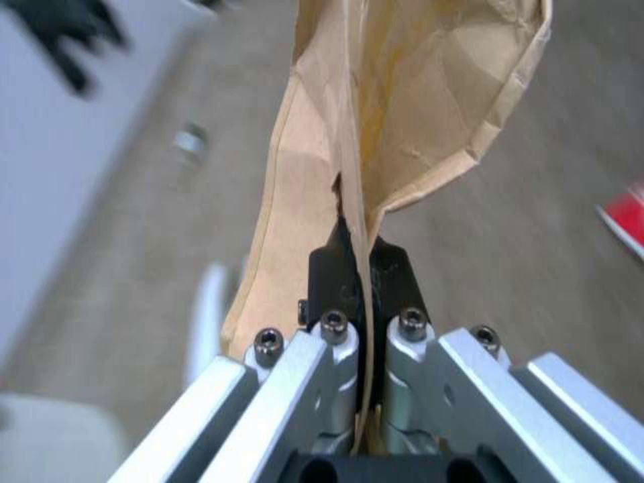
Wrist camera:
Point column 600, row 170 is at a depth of 0.583 m.
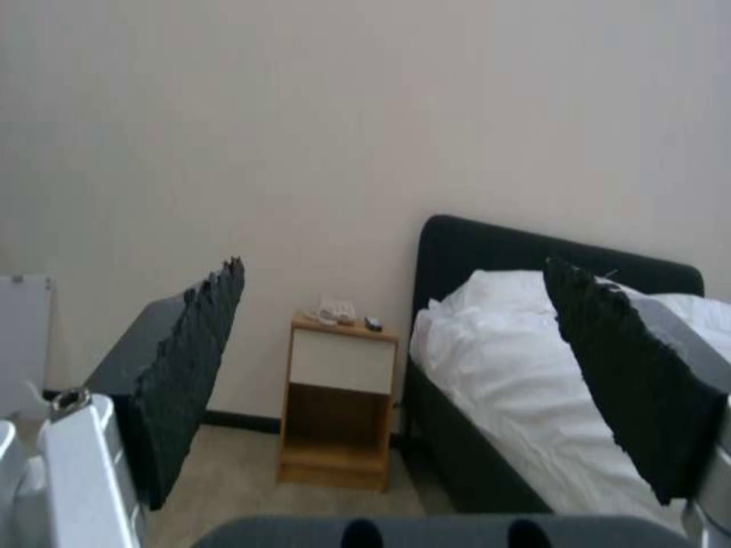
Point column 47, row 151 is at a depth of 1.538 m.
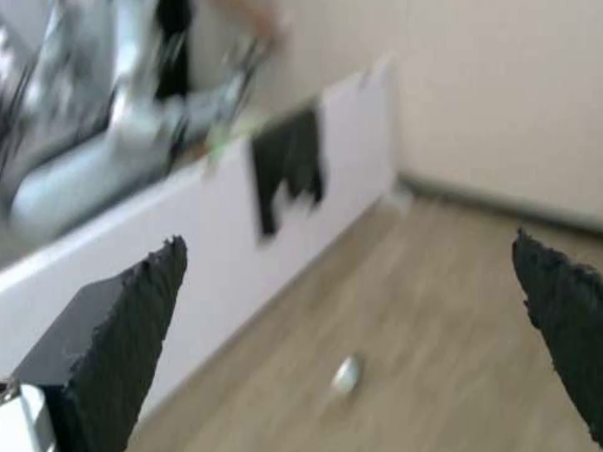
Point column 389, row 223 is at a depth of 1.567 m.
